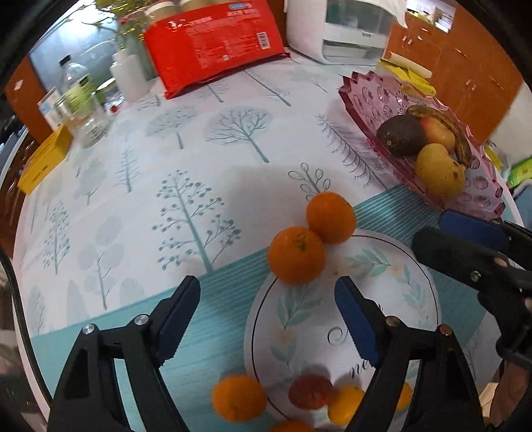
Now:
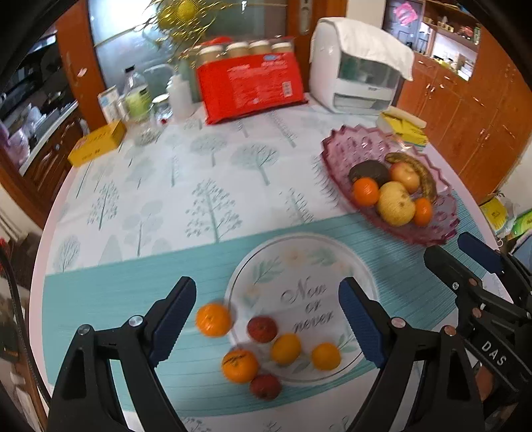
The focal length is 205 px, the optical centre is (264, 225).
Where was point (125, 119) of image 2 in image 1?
[68, 119]
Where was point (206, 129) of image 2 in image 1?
[166, 104]
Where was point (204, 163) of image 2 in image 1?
[168, 147]
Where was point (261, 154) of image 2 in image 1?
[247, 120]
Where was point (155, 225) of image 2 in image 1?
[116, 258]
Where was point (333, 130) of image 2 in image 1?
[345, 78]
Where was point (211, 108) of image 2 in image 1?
[168, 77]
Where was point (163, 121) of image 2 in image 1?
[112, 110]
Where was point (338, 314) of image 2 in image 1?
hidden
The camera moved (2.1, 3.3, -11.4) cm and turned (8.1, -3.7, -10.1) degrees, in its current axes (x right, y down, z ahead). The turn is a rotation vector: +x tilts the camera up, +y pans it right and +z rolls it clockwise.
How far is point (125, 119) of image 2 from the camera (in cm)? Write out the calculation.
Match in image 1: (68, 119)
Lens distortion: too large to triangulate
Depth ≈ 44.2 cm
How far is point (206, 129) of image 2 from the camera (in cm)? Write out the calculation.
Match in image 1: (166, 104)
Lens distortion: too large to triangulate
Depth ≈ 44.3 cm
